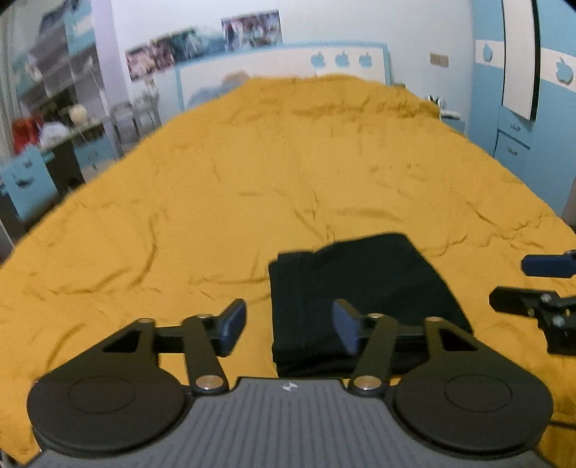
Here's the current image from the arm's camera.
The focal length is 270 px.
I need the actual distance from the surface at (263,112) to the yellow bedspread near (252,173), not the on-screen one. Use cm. approx. 69.4 cm
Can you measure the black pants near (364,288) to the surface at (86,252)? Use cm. approx. 57.5 cm
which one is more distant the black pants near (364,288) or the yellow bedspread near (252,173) the yellow bedspread
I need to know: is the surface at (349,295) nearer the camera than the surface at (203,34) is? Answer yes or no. yes
